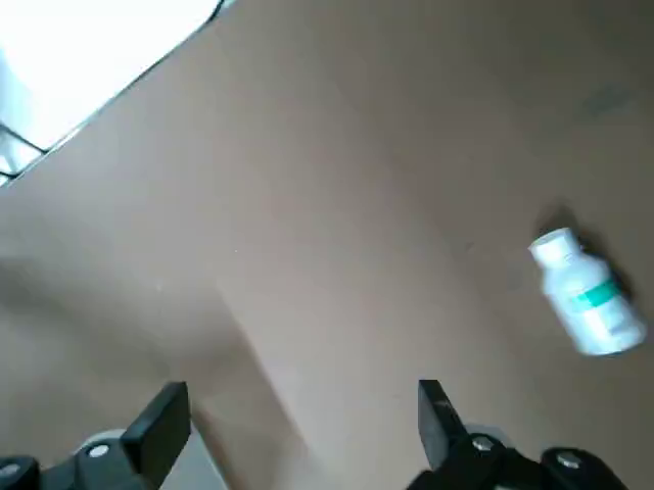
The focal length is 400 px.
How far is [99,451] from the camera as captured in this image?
0.317ft

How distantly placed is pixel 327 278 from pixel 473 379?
0.531 feet

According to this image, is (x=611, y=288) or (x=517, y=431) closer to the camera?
(x=611, y=288)

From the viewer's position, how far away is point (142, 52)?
1.224 ft

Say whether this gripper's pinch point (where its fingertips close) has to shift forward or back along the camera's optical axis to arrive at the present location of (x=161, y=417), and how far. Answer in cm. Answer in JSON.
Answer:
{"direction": "back", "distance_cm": 3.7}

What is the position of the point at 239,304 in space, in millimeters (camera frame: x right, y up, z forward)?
(-85, -56, 381)

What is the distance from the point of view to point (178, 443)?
130 mm

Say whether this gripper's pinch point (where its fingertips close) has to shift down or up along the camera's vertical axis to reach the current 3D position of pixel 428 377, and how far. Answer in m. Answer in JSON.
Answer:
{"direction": "down", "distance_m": 0.066}

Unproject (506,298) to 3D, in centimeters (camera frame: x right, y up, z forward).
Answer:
(15.8, -4.6, 35.0)

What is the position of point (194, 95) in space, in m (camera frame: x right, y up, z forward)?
(-0.126, 0.143, 0.370)

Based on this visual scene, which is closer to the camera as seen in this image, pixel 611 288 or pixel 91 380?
pixel 611 288

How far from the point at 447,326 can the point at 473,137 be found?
0.169 meters

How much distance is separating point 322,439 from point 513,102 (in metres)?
0.354

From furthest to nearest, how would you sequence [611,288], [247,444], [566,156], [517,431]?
[247,444] > [517,431] > [566,156] > [611,288]

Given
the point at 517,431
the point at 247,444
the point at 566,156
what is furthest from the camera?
the point at 247,444

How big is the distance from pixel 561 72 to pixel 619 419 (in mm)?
304

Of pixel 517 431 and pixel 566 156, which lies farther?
pixel 517 431

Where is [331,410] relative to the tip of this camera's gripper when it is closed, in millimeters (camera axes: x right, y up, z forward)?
(12, -103, 222)

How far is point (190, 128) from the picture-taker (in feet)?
1.225

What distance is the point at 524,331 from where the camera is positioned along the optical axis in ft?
1.150

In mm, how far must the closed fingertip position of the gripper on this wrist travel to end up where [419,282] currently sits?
223

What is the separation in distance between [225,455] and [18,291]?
275 mm

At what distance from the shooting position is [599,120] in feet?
1.079

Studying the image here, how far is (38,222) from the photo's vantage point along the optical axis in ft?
1.317

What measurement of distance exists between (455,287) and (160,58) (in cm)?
34.8

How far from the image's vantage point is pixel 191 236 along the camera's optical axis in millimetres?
382

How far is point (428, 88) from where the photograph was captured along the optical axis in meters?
0.343
